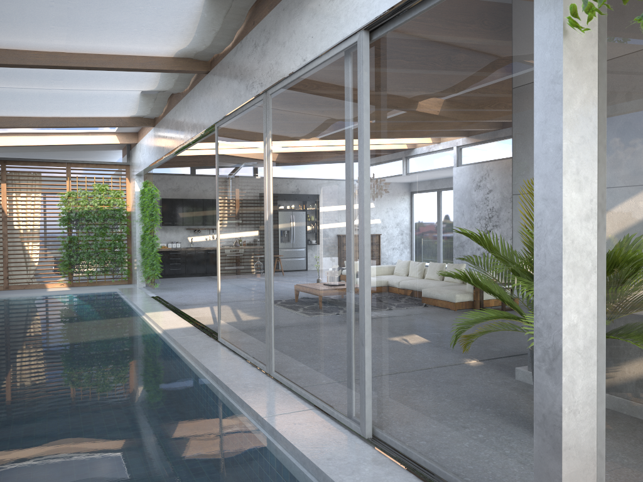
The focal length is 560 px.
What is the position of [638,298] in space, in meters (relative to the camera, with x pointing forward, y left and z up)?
(2.56, -1.46, -0.26)

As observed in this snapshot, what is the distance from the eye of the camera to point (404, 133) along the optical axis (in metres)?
3.42

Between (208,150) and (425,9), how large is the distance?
11226mm

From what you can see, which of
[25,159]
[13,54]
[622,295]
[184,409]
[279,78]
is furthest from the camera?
[25,159]

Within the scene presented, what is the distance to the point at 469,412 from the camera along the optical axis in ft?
9.62

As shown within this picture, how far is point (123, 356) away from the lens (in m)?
6.52

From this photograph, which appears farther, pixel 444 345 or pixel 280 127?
pixel 280 127

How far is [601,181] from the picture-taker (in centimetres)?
238

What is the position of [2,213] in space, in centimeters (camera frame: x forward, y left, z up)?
(1318, 754, 65)

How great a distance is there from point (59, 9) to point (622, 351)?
5.31 m

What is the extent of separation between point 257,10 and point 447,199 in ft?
11.4

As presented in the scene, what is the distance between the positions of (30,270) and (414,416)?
1268 cm

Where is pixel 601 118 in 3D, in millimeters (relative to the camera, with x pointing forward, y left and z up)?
(2372, -1194, 523)

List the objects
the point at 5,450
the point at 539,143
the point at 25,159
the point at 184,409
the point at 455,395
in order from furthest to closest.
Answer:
the point at 25,159
the point at 184,409
the point at 5,450
the point at 455,395
the point at 539,143

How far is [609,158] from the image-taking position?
246 cm

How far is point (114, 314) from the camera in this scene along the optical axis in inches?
381

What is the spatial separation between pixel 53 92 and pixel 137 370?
5.14 m

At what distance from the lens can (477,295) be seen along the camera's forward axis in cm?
286

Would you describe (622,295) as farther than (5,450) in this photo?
No

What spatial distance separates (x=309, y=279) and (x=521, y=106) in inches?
93.8

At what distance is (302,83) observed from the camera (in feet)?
15.0

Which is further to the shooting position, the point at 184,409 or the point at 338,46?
the point at 184,409

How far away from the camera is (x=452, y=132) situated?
3.01 metres
